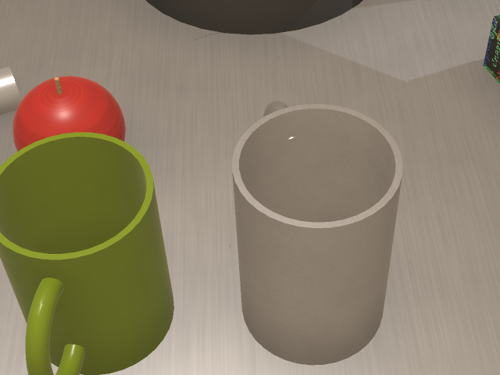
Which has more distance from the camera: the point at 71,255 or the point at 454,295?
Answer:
point at 454,295
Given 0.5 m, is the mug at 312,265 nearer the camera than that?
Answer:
Yes.
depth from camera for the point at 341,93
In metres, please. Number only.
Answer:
0.562
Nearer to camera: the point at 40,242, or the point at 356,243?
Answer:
point at 356,243
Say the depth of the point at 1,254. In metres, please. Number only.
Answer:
0.383
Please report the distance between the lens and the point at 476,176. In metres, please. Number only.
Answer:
0.512
